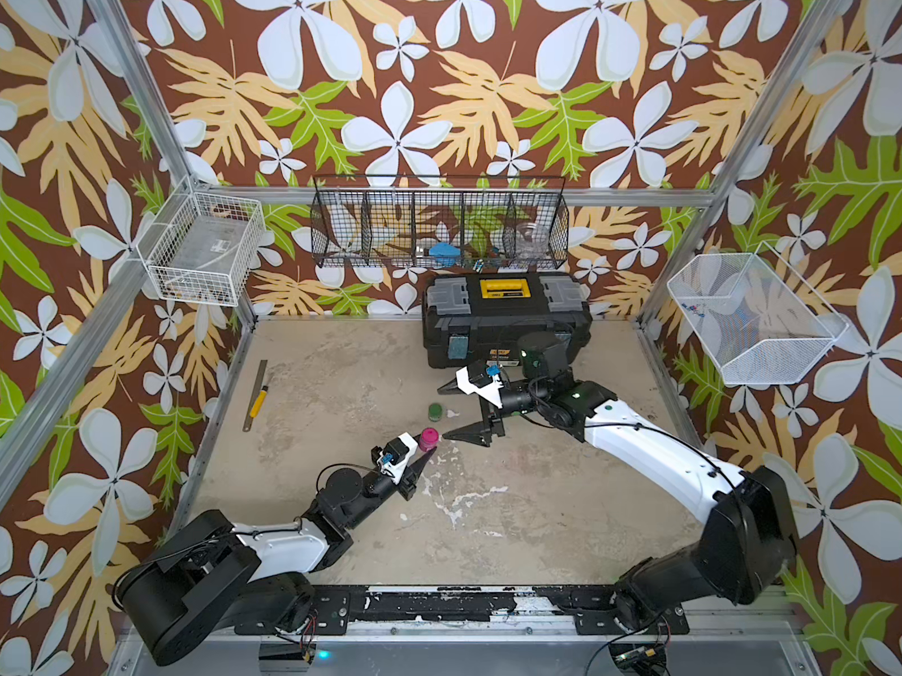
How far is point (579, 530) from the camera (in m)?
0.855
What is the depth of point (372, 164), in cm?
91.1
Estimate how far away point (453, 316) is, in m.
0.992
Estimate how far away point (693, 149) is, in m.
0.890
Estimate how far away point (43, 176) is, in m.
0.586
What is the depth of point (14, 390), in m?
0.542
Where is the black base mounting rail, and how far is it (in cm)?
(592, 610), 75.7 cm
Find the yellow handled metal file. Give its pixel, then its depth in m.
(261, 392), 1.056 m
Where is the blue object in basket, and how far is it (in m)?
(447, 254), 0.959 m
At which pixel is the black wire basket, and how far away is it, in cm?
(416, 222), 99.1 cm
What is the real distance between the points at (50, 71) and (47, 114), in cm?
6.5
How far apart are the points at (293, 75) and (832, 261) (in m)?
0.993
